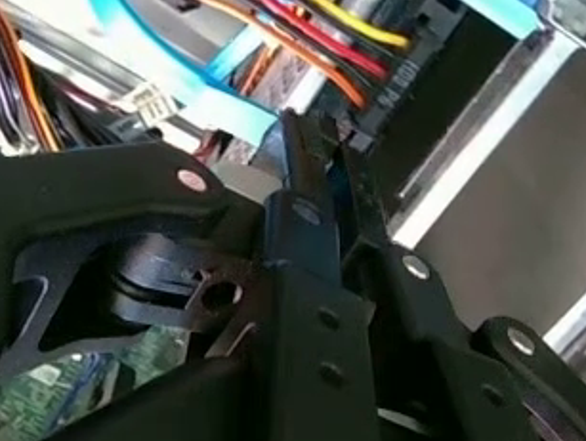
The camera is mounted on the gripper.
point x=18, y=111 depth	25.7 centimetres
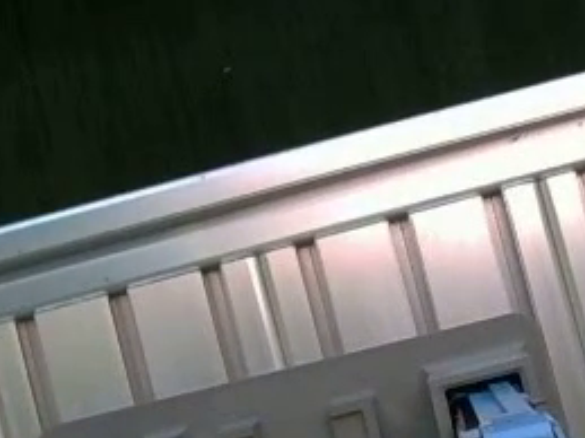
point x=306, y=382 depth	35.6 centimetres
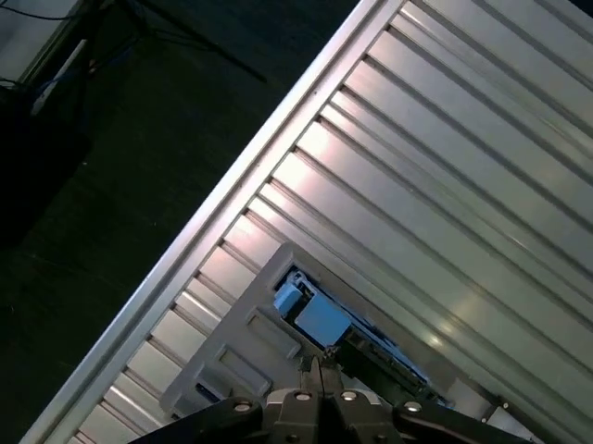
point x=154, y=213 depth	116.3 centimetres
